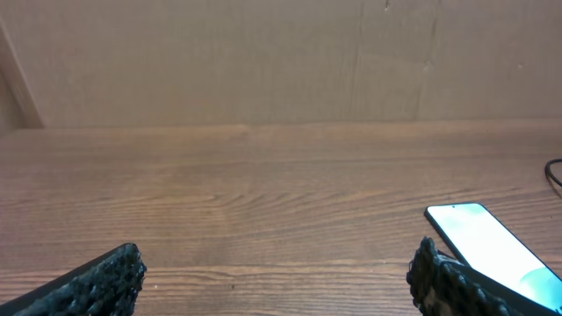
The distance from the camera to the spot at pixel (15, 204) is 39.2 cm.
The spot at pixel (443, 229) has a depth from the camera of 32.7 cm.
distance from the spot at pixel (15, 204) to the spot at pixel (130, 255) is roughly 44.5 cm
